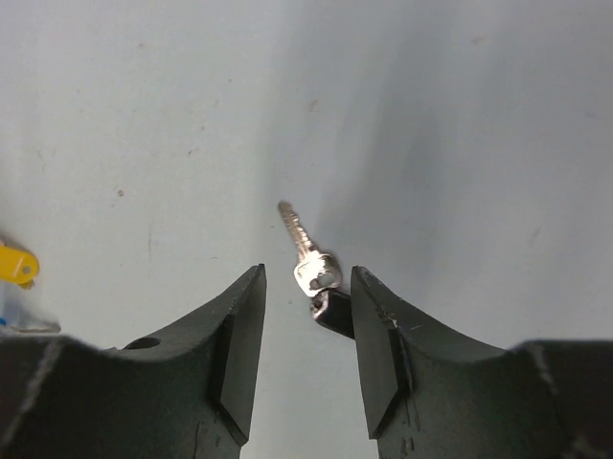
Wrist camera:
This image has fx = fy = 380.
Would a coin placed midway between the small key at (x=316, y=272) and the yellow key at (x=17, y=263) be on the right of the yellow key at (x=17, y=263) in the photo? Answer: yes
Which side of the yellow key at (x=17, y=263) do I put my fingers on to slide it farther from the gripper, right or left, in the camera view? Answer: right
